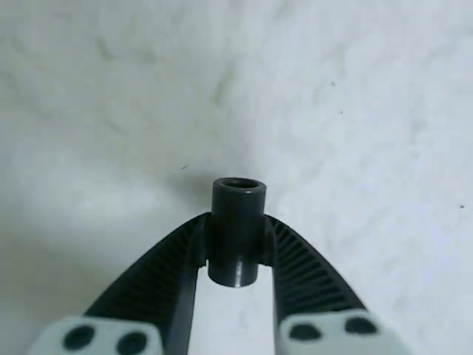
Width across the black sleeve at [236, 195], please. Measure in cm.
About 2.0 centimeters.

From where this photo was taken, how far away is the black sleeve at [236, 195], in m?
About 0.115 meters.

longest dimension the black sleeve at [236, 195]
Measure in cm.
About 4.0 centimeters.

